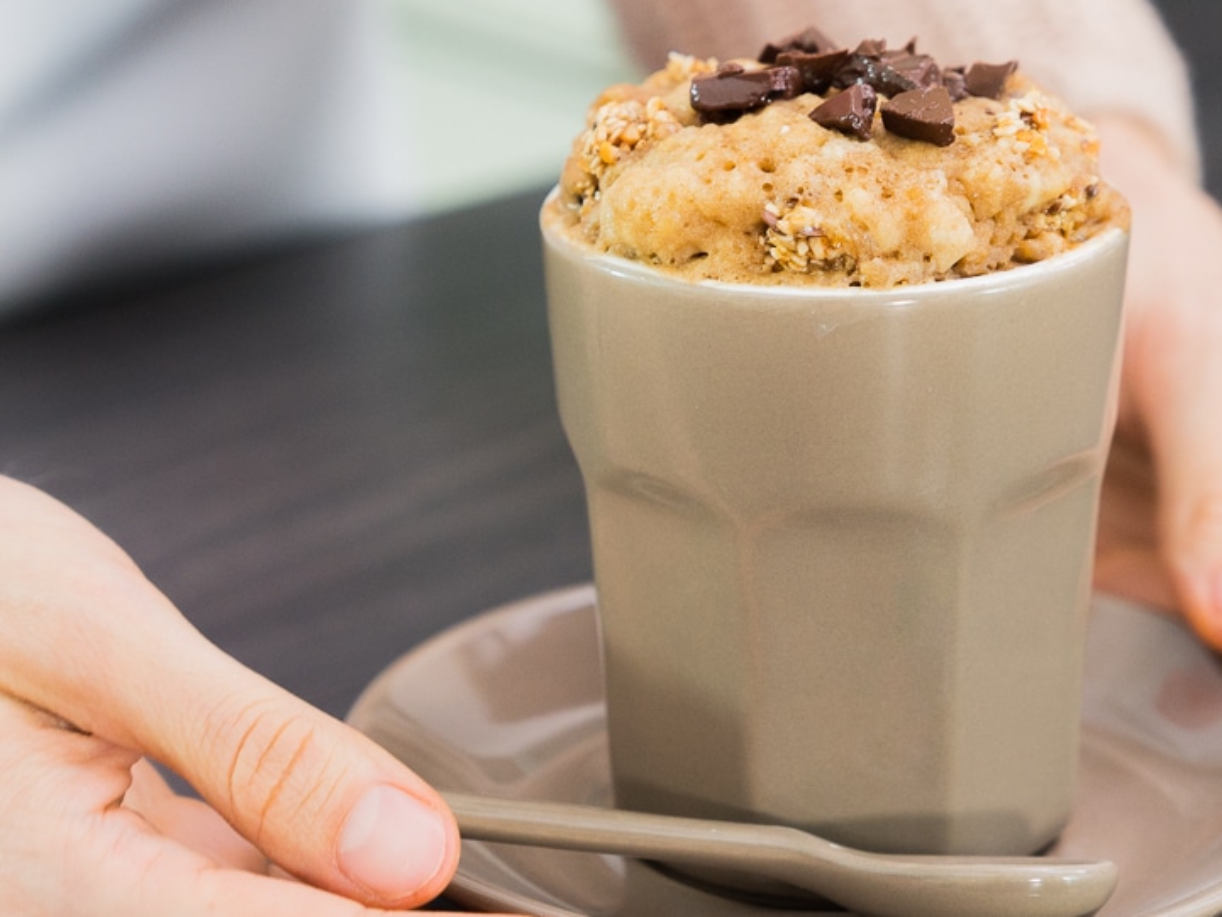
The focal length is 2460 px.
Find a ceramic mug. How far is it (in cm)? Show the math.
Pixel: (843, 538)
Edge pixels: (761, 288), (944, 853)
Size in the image = sqrt((944 - 761)**2 + (853 - 288)**2) = 594 px
Actual size ~ 8.8 cm
Distance from the camera = focal length * actual size / size in the image = 2460 * 8.8 / 594 = 36.4 cm
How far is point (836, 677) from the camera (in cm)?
36.8
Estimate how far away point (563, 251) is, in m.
0.360
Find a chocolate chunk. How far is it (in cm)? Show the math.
Pixel: (741, 88)
Edge pixels: (688, 99), (799, 80)
Size in the image = sqrt((799 - 688)**2 + (99 - 80)**2) = 113 px
Actual size ~ 1.6 cm
Distance from the camera = focal length * actual size / size in the image = 2460 * 1.6 / 113 = 34.8 cm
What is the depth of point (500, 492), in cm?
52.6
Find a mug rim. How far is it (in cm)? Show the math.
Pixel: (833, 292)
Edge pixels: (548, 246), (1122, 241)
Size in the image = sqrt((1122 - 548)**2 + (246 - 241)**2) = 574 px
Actual size ~ 8.2 cm
Distance from the camera = focal length * actual size / size in the image = 2460 * 8.2 / 574 = 35.1 cm
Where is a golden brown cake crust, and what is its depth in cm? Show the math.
Pixel: (827, 188)
Edge pixels: (563, 183), (1127, 209)
Size in the image = sqrt((1127 - 563)**2 + (209 - 183)**2) = 565 px
Actual size ~ 8.0 cm
Distance from the camera = focal length * actual size / size in the image = 2460 * 8.0 / 565 = 34.8 cm
